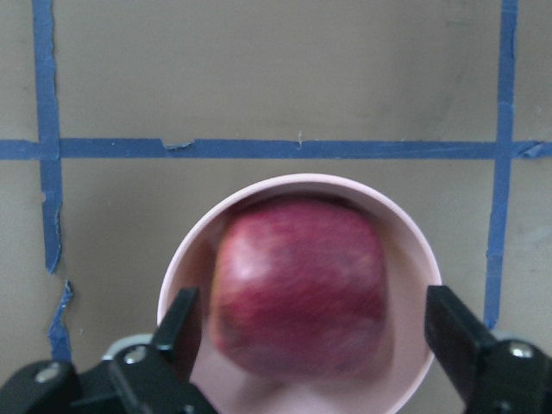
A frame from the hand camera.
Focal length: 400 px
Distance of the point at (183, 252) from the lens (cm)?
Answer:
16.0 cm.
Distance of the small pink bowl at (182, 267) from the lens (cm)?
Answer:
16.3 cm.
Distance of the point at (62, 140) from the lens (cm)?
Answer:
19.9 cm.
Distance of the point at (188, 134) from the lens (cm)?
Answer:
20.7 cm.
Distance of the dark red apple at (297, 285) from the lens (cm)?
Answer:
15.4 cm.
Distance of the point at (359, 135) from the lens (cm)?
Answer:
21.8 cm.
